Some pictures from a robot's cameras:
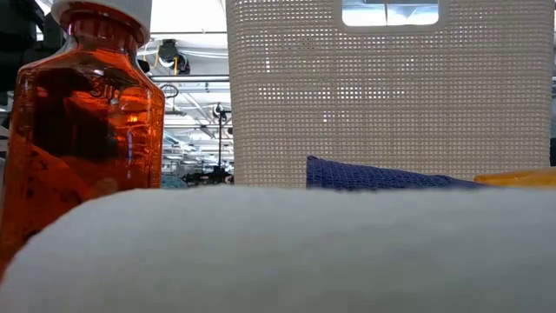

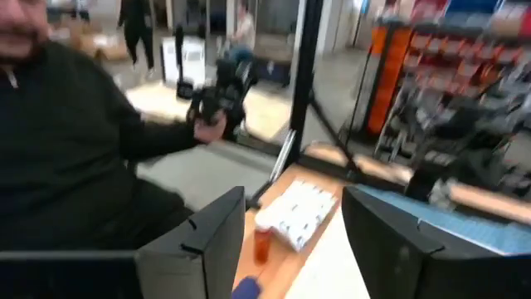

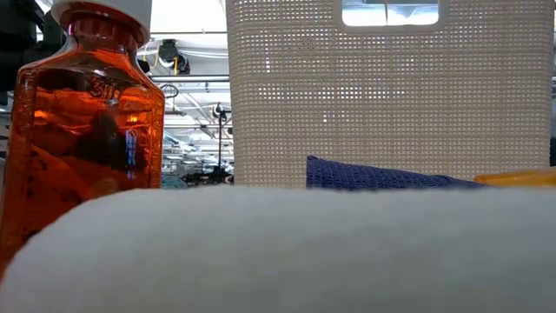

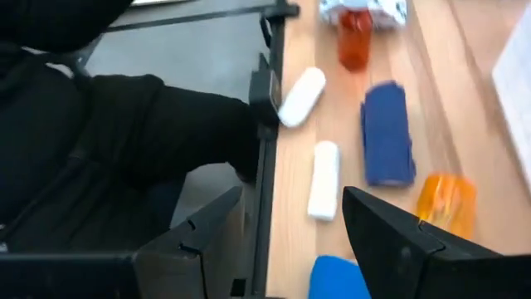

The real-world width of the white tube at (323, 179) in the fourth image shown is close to 2.7 centimetres.
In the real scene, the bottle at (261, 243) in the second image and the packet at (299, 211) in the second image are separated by 12.4 centimetres, point to point.
